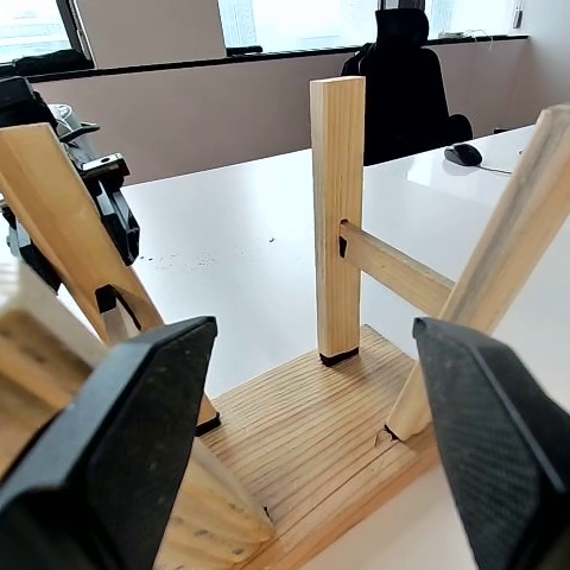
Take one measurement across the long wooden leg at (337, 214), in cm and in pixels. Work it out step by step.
True span ≈ 20.1 cm
Endpoints: (337, 78), (337, 361)
Apparent span = 361 − 78 = 283 px
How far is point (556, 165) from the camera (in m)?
0.110
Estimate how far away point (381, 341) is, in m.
0.330
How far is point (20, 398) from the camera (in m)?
0.081
